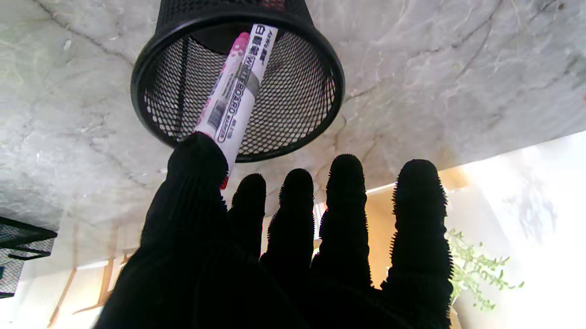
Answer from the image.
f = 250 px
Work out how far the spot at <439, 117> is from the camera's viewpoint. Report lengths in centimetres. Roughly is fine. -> Maybe 31 centimetres.
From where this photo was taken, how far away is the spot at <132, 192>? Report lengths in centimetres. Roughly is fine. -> The camera is 36 centimetres from the spot at <132, 192>.
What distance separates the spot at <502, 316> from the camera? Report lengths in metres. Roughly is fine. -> Approximately 0.35 metres.
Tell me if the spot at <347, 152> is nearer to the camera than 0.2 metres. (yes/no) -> No
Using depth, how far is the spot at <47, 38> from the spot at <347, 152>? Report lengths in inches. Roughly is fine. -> Estimated: 13 inches.
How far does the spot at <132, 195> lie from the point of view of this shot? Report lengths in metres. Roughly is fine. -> Maybe 0.37 metres.
